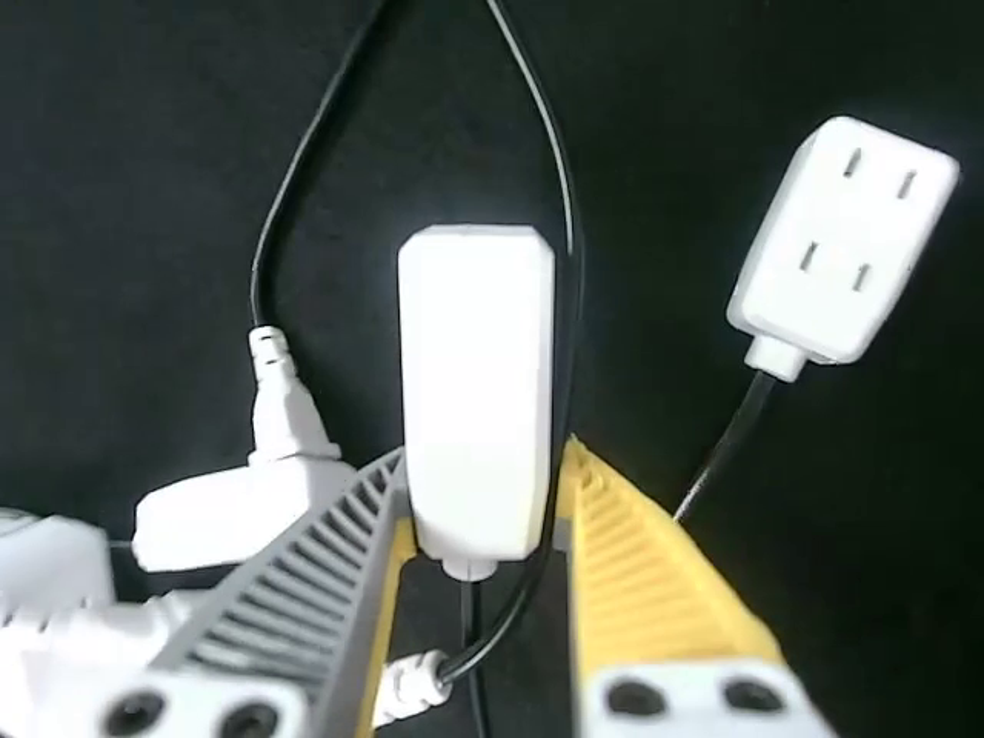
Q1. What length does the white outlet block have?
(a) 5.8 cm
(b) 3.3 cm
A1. a

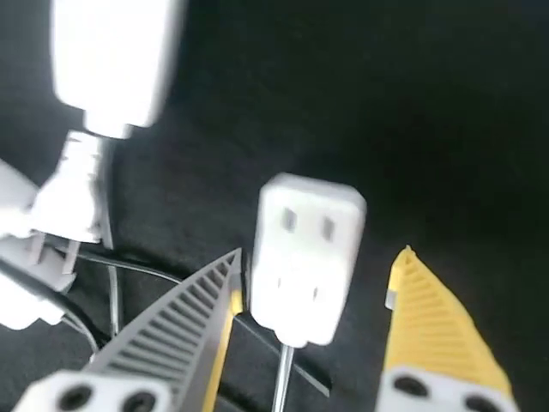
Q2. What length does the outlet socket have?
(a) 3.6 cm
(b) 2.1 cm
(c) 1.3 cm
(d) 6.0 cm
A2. d

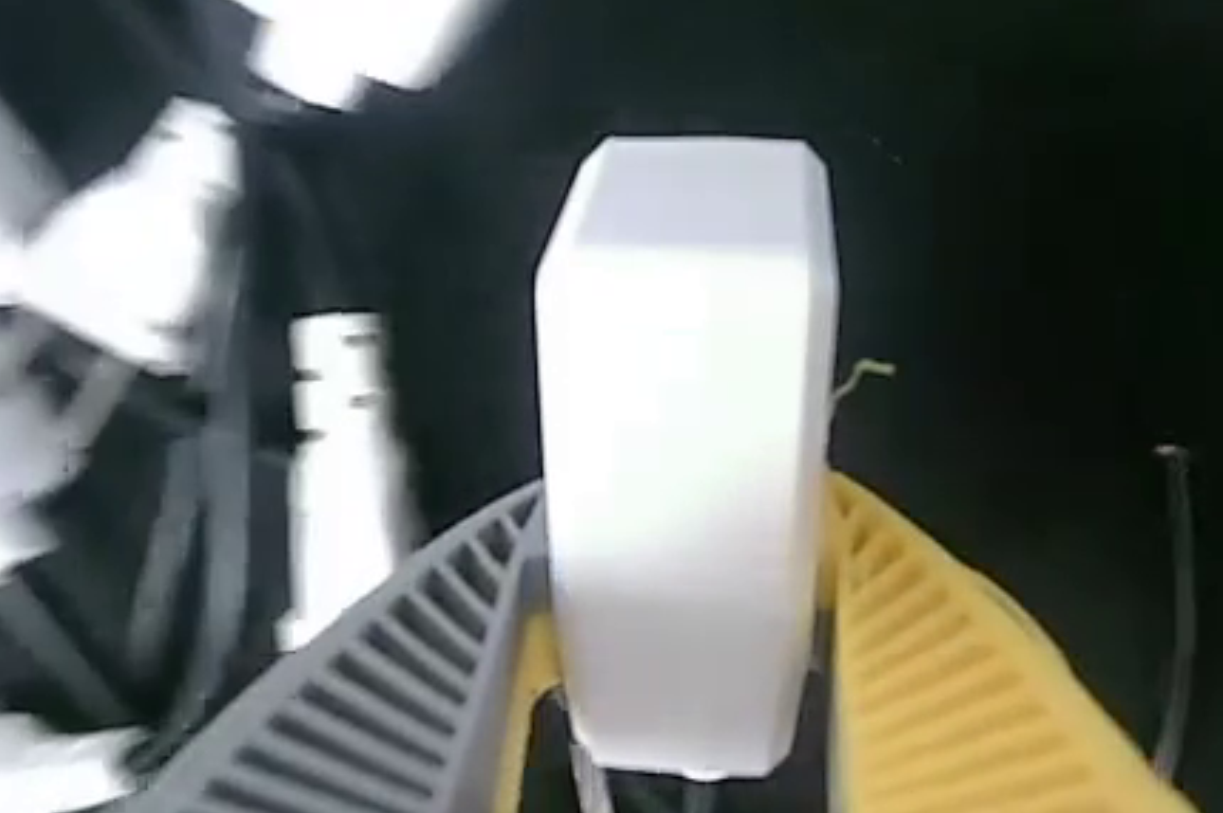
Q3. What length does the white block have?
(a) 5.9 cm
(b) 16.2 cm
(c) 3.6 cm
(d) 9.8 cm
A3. a

